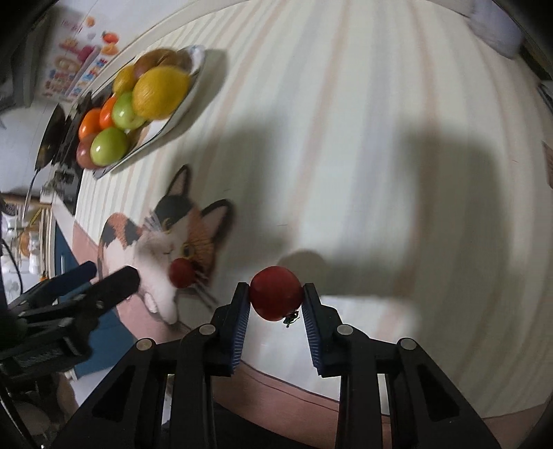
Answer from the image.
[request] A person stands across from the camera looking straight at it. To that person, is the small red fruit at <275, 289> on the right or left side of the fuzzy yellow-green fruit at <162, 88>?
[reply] left
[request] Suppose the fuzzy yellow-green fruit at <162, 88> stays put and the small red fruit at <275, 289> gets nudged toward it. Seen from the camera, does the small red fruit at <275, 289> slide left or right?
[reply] left
